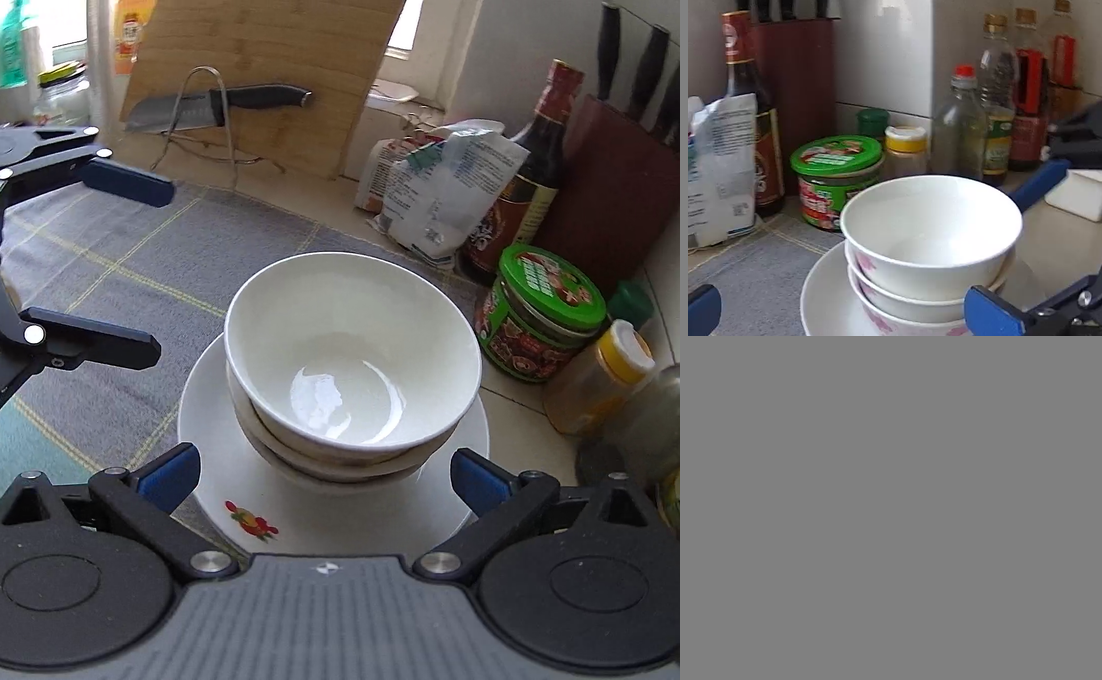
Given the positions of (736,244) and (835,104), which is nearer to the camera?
(736,244)

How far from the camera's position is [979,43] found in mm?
492

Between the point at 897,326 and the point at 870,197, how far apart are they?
0.291 feet

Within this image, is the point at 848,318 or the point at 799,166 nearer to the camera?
the point at 848,318

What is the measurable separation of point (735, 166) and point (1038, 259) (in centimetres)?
33.4

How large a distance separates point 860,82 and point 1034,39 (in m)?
0.279

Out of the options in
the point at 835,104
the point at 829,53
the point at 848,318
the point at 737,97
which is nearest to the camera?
the point at 848,318

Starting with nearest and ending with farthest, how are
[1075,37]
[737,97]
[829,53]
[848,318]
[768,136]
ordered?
[848,318] < [737,97] < [768,136] < [829,53] < [1075,37]

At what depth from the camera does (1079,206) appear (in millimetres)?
450

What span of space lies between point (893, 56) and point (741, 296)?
0.333m

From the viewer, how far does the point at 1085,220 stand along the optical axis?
1.475 feet

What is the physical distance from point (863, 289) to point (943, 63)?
327mm

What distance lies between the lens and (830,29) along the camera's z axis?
1.500 feet

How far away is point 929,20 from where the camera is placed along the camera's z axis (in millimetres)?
419

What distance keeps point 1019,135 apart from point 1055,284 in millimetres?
275

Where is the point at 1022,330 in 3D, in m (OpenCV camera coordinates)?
(0.039, 0.047, 0.100)

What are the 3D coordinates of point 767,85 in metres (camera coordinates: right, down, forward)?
(-0.147, -0.100, 0.416)

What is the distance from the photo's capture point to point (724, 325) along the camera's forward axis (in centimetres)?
26.7

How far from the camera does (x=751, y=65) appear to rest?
381 mm

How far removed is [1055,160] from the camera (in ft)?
0.772

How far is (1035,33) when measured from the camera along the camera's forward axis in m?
0.531

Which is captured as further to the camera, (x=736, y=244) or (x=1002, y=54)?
(x=1002, y=54)

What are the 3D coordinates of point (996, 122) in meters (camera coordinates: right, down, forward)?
(0.136, -0.061, 0.487)
